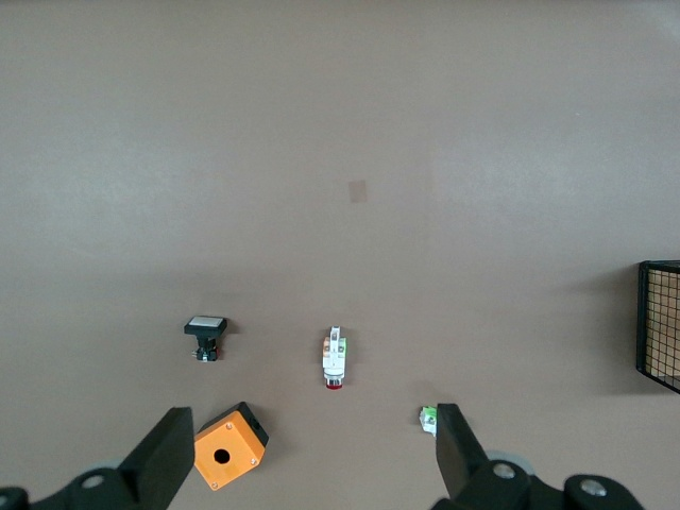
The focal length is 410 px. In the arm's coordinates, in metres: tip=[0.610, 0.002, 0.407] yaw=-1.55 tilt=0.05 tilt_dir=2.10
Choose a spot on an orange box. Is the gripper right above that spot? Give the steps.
Orange box: at (230, 443)
Where the gripper would land: (348, 271)
Gap right in the picture ≈ -0.158 m
Gap up in the picture ≈ -0.217 m
Picture right, in the arm's axes = (cos(yaw), sin(yaw)) = (cos(-1.55), sin(-1.55)) = (0.021, -1.000)
Picture up, in the arm's axes = (-sin(yaw), cos(yaw)) = (1.000, 0.021)
Move = gap right · picture right + gap up · picture up = -0.158 · (0.021, -1.000) + (-0.217) · (1.000, 0.021) = (-0.220, 0.153) m
Target = tip + move = (0.610, 0.002) + (-0.220, 0.153) = (0.390, 0.155) m
Distance to move = √((-0.220)² + 0.153²) = 0.268 m
Lined up (within 0.02 m)? 0.268 ≥ 0.02, so no
